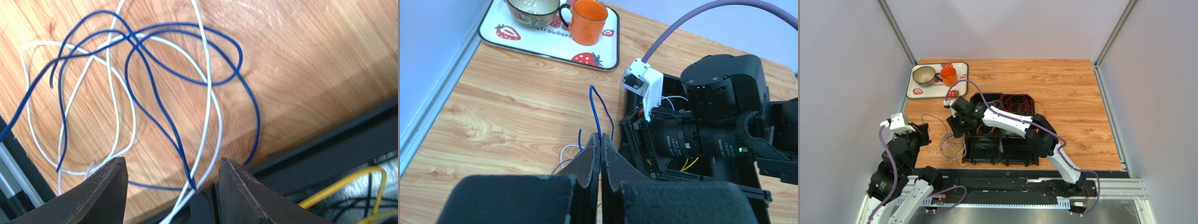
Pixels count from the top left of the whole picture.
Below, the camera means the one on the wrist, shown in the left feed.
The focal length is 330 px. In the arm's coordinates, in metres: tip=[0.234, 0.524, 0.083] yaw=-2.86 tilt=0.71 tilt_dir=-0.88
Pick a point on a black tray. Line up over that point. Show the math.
Black tray: at (350, 138)
Going straight down, the gripper lands at: (205, 130)
Gap right in the image: about 0.075 m
Gap up in the image: about 0.012 m (as if seen from straight overhead; perspective puts the point's pixel below the landing spot)
Image right, in the arm's axes = (cos(yaw), sin(yaw)) = (cos(-2.86), sin(-2.86)) = (-0.961, -0.278)
Image up, in the arm's axes = (-sin(yaw), cos(yaw)) = (0.278, -0.961)
Move = gap right * image right + gap up * image up = 0.075 * (-0.961, -0.278) + 0.012 * (0.278, -0.961) = (-0.069, -0.032) m
Goal = tip + move = (0.234, 0.524) + (-0.069, -0.032) = (0.165, 0.492) m
Distance to move = sqrt((-0.069)^2 + (-0.032)^2) = 0.076 m
Lined up to begin with (within 0.02 m)? 0.076 >= 0.02, so no
